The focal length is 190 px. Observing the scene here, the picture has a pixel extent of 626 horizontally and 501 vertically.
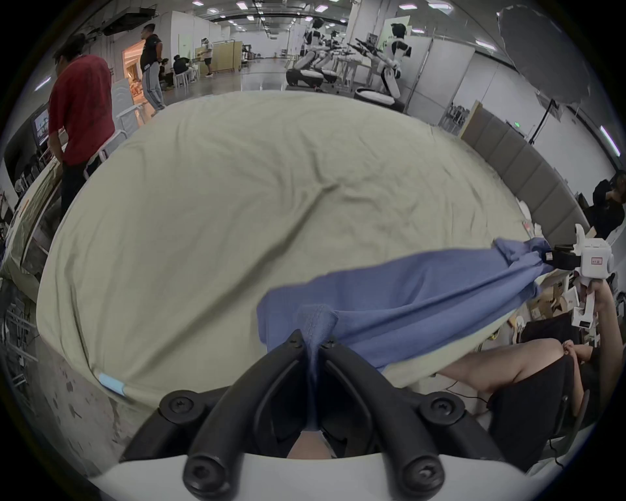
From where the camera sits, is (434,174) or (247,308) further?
(434,174)

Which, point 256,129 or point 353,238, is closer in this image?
point 353,238

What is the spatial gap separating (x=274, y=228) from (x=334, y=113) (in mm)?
568

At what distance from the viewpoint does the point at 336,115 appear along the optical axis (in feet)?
1.735

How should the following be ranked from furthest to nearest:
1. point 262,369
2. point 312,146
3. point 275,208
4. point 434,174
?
point 434,174 > point 312,146 > point 275,208 > point 262,369

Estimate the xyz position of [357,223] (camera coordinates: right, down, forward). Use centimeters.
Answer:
(6.3, -4.0, 25.8)

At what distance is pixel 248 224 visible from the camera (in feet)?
0.752

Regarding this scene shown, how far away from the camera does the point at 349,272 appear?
21.1 cm

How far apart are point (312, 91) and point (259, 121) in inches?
128.05

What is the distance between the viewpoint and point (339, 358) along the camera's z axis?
0.245 feet

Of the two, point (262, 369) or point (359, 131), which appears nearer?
point (262, 369)

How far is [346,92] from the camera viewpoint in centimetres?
286.9

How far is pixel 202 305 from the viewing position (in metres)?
0.166

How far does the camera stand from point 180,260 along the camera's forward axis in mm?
188

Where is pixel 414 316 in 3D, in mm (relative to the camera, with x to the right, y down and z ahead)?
(103, 67, 164)

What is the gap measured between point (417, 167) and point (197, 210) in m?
0.507

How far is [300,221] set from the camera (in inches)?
9.55

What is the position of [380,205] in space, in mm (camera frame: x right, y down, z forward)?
(111, -75, 289)

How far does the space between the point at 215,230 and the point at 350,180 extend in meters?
0.236

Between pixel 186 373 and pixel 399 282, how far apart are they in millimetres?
249

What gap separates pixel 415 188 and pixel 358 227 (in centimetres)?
21.1

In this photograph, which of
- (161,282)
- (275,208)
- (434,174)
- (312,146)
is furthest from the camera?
(434,174)

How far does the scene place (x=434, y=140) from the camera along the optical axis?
64.8 cm
